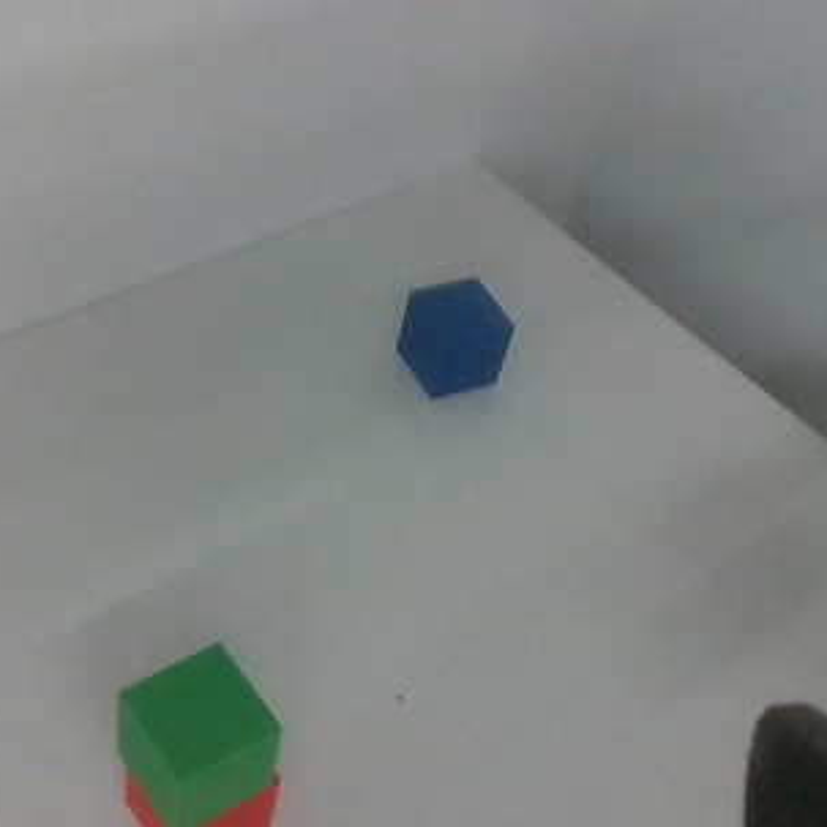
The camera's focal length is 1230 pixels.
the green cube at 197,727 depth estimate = 0.500 metres
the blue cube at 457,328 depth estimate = 0.757 metres
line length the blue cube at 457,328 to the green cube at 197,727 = 0.349 metres
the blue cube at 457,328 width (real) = 0.076 metres
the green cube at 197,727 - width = 0.064 metres
